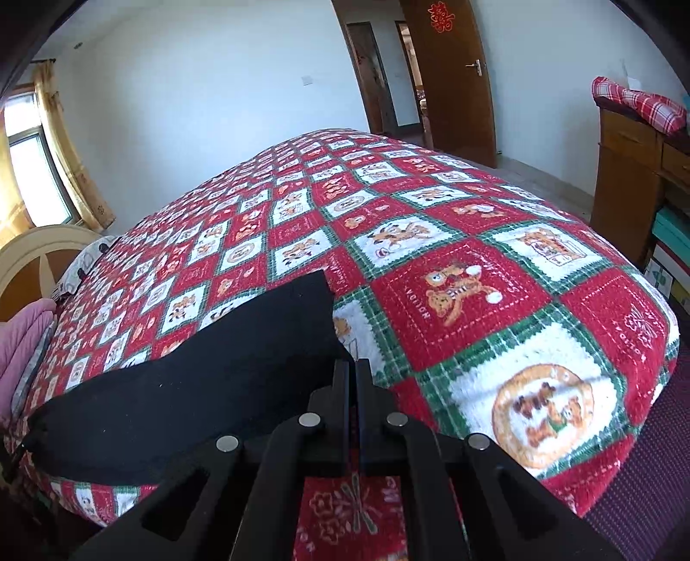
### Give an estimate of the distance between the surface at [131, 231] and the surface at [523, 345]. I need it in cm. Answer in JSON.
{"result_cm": 178.3}

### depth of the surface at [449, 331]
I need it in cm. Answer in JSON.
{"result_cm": 13.3}

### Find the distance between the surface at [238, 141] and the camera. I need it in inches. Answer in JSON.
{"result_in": 74.3}

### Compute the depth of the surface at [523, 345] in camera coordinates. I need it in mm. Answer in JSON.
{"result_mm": 109}

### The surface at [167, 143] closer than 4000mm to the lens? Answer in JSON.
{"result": true}

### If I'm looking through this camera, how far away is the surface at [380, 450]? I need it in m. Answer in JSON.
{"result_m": 0.065}

